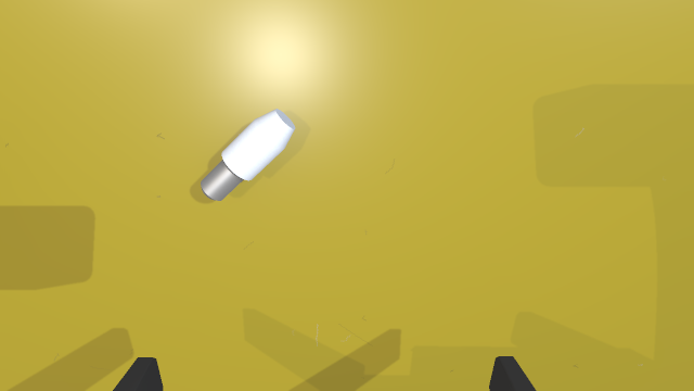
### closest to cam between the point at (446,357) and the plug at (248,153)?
It's the plug at (248,153).

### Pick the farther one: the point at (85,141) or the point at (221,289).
My answer is the point at (221,289).

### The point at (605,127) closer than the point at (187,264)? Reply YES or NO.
YES

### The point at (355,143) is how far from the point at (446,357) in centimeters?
About 9.9 centimeters, straight-line.

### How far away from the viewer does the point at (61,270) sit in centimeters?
It's 15.0 centimeters away.

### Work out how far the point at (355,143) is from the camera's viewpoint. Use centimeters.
I'd say 13.1 centimeters.

